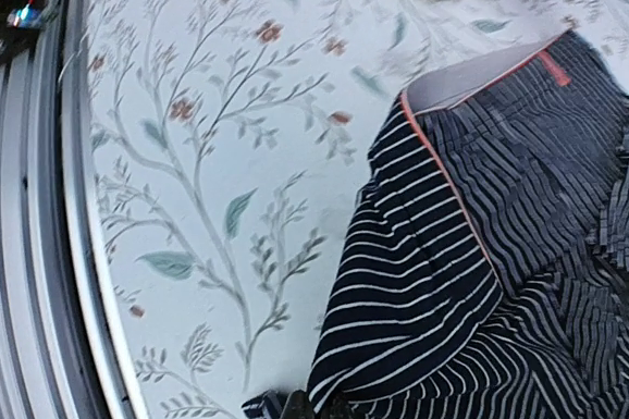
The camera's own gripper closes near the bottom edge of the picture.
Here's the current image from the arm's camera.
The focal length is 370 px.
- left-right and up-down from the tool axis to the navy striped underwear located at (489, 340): 0.09 m to the right / 0.05 m down
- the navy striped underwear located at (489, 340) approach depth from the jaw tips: 0.07 m
